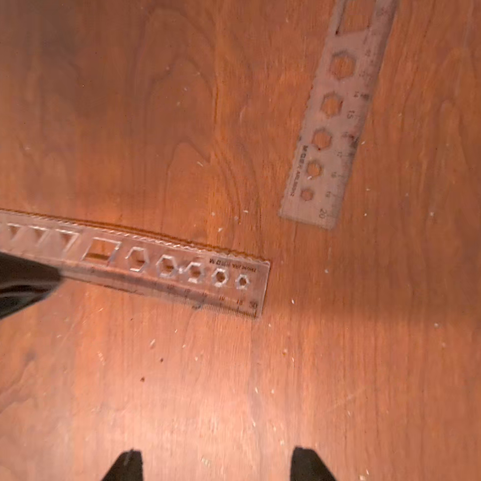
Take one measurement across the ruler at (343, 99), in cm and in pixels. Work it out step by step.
Physical size: about 3.1 cm
Opposite edges: (311, 91), (369, 107)
Size in pixels = sqrt((369 - 311)^2 + (107 - 91)^2) = 60 px
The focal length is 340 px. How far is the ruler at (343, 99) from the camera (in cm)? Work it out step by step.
Distance from the camera = focal length * physical size / size in pixels = 340 * 3.1 / 60 = 17.6 cm
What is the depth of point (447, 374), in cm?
17.4
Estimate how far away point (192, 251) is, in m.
0.19
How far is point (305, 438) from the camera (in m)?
0.19
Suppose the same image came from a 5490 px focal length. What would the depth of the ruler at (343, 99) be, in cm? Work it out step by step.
Distance from the camera = focal length * physical size / size in pixels = 5490 * 3.1 / 60 = 283.6 cm
